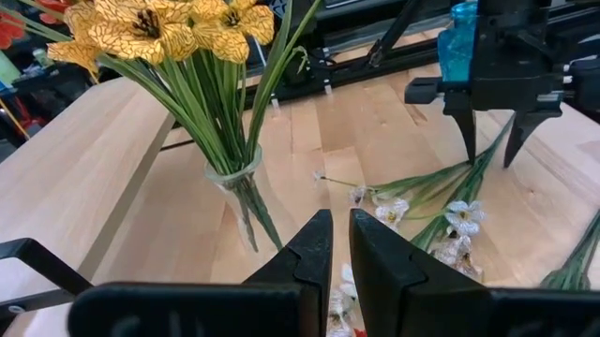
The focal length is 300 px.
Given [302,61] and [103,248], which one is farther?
[302,61]

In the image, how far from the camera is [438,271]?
0.062 m

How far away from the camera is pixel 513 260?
0.262 metres

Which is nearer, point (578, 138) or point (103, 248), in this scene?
point (103, 248)

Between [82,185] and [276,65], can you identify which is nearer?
[276,65]

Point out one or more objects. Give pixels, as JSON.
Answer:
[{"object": "glass vase", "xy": [238, 191]}]

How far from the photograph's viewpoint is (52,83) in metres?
1.648

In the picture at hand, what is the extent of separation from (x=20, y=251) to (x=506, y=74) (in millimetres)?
335

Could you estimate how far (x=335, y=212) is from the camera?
35.5 cm

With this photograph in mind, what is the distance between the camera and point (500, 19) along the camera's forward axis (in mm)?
250

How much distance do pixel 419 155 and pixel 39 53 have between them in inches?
94.31

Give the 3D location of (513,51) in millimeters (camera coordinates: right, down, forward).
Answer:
(176, -100, 251)

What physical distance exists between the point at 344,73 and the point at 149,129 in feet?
1.324

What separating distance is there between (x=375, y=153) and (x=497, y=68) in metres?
0.191

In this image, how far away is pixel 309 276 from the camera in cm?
6.1

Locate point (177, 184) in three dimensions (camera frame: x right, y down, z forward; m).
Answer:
(-0.198, 0.021, 0.479)

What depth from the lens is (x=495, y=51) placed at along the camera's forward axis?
25.8 centimetres

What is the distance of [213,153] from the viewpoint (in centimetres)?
18.5
